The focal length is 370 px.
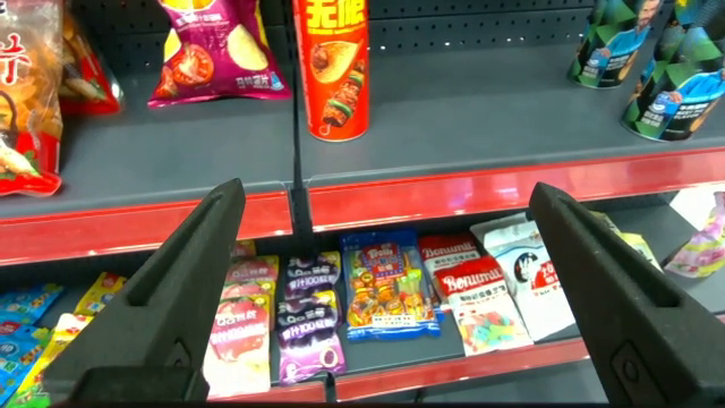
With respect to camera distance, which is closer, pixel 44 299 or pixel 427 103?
pixel 427 103

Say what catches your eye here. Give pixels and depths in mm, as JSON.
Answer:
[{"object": "red can", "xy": [331, 68], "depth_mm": 333}]

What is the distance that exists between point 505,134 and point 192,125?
1.132 ft

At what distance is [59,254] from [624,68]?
644 mm

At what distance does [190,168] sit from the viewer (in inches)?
13.76

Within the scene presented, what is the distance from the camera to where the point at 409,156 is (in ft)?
1.160

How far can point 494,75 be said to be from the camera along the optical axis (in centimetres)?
51.0

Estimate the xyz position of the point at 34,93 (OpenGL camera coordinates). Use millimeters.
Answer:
(-315, 113, -353)

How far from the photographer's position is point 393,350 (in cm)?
63.5

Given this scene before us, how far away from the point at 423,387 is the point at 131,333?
68.9 cm

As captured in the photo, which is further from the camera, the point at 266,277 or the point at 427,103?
the point at 266,277

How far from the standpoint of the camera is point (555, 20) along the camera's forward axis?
562 mm

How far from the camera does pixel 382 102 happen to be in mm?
453

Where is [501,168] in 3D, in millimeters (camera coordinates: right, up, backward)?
(127, 39, -341)

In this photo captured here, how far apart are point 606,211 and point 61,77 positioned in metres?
1.036

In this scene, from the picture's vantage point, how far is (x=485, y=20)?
0.549 metres

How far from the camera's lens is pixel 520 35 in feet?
1.871

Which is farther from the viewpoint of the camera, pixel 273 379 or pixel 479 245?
pixel 479 245
